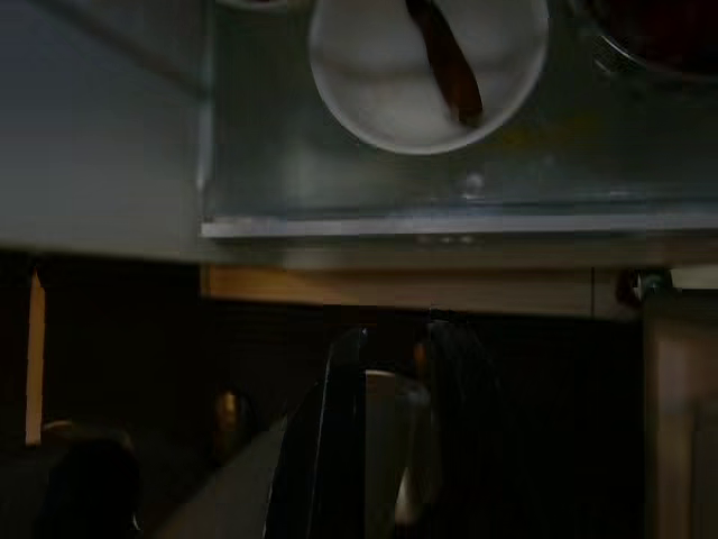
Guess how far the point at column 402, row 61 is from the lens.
It's roughly 11.6 inches from the lens.
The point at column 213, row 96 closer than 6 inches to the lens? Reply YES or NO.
NO.
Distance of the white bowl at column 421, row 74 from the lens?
It's 11.5 inches away.
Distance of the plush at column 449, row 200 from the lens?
I can't spot any plush.
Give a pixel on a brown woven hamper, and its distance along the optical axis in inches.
This image doesn't seem to have a brown woven hamper in it.
